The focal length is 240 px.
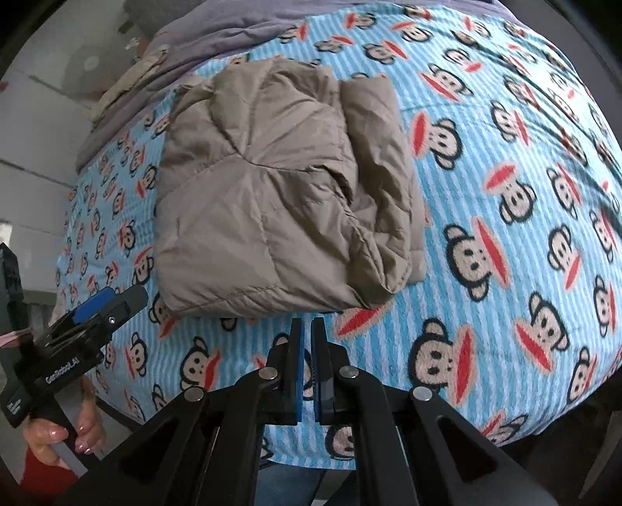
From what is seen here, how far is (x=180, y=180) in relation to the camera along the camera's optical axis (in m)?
0.21

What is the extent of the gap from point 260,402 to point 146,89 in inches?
32.61

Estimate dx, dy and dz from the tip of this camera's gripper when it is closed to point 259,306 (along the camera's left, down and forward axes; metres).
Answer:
(0.034, -0.007, 0.039)

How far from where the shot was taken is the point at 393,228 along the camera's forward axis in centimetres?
16.8

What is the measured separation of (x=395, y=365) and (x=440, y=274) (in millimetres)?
99

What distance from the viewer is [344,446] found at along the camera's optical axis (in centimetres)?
18.4

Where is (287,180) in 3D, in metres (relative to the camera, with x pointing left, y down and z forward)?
(0.014, -0.064, 0.171)

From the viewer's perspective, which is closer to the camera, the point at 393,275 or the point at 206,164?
the point at 393,275

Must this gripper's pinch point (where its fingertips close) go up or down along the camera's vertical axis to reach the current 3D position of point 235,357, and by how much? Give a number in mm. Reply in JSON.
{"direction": "down", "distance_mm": 73}

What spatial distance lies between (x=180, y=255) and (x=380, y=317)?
197 mm

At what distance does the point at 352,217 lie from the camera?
0.17m

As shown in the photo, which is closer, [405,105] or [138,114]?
[405,105]

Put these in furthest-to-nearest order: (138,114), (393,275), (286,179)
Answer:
(138,114), (286,179), (393,275)

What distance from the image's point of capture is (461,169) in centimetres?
21.9

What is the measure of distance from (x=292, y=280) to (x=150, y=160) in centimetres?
43.4

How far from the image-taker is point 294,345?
0.09 m

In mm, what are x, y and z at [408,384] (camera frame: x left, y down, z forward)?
(-98, 113, 192)

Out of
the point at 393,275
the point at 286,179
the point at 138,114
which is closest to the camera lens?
the point at 393,275

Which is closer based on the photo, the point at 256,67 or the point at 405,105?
the point at 256,67

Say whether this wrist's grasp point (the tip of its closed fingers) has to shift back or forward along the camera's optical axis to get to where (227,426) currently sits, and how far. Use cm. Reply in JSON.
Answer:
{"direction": "back", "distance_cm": 7.8}

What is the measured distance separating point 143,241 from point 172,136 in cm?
20.3

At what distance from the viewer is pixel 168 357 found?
0.28 m

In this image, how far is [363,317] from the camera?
0.23 m

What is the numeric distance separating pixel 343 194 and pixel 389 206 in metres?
0.04

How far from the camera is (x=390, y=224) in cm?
17.1

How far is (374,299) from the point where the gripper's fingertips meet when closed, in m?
0.05

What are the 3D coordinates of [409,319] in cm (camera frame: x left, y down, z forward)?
(-10.1, 5.2, 21.2)
